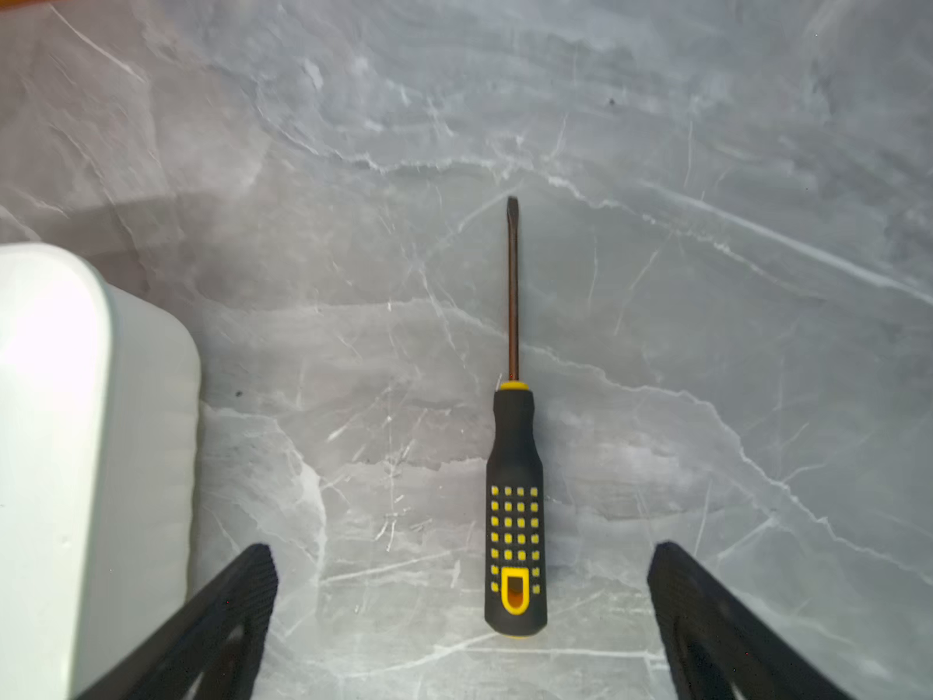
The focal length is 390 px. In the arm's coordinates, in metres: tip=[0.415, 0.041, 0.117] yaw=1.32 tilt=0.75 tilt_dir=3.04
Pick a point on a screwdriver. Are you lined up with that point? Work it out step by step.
Screwdriver: pixel (515, 472)
Spot straight below the gripper: (492, 519)
Error right in the image ≈ 0.010 m
Error up in the image ≈ 0.017 m
Image right, in the arm's axes = (cos(yaw), sin(yaw)) = (cos(1.32), sin(1.32)) = (0.248, 0.969)
Image up, in the arm's axes = (-sin(yaw), cos(yaw)) = (-0.969, 0.248)
Move = error right · image right + error up · image up = 0.010 · (0.248, 0.969) + 0.017 · (-0.969, 0.248) = (-0.014, 0.014) m
Target = tip + move = (0.415, 0.041) + (-0.014, 0.014) = (0.401, 0.055) m
Distance to move = √((-0.014)² + 0.014²) = 0.01980 m
Lined up (within 0.02 m)? 0.01980 < 0.02, so yes
